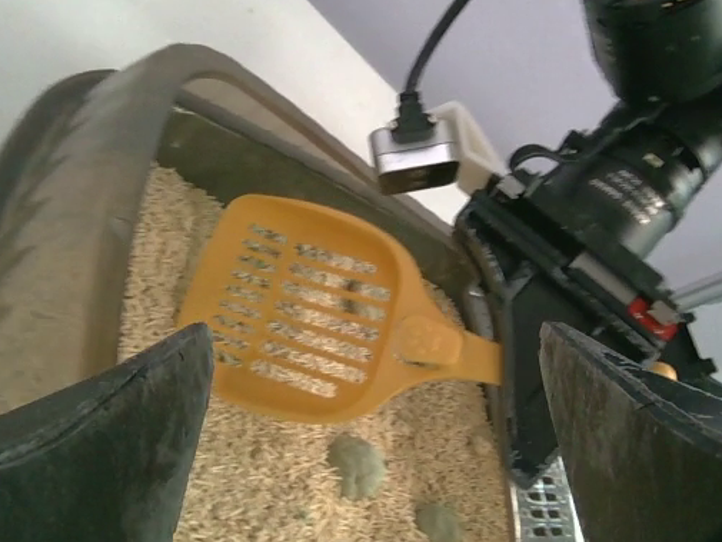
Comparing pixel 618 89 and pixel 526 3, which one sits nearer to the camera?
pixel 618 89

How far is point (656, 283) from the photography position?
21.8cm

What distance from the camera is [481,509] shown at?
1.119 feet

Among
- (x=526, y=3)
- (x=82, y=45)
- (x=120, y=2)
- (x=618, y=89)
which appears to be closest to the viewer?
(x=618, y=89)

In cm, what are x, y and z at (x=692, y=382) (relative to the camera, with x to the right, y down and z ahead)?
(29.1, 9.8, 47.3)

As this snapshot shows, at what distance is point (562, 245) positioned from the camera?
23.2cm

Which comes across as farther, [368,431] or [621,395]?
[368,431]

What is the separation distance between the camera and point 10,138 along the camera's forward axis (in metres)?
0.269

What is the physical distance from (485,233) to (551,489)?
0.191 metres

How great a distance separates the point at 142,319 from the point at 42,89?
5.43 inches

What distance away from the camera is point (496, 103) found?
2.274 ft

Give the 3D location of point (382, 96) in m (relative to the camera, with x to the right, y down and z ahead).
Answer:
(0.022, -0.179, 0.571)

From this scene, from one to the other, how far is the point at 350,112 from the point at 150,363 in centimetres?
43.0

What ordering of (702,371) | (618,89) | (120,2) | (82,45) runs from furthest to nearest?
(702,371), (120,2), (82,45), (618,89)

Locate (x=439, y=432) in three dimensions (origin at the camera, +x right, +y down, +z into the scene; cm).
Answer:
(5.0, 10.3, 35.2)

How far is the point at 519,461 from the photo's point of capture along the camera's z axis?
0.236 m

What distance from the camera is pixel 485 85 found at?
67.9 centimetres

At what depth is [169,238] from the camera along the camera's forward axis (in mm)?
298

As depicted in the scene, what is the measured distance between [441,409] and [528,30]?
47.1 cm

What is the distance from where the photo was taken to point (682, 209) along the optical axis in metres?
0.238

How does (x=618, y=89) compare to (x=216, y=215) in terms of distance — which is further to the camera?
(x=216, y=215)

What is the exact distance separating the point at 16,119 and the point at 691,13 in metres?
0.302
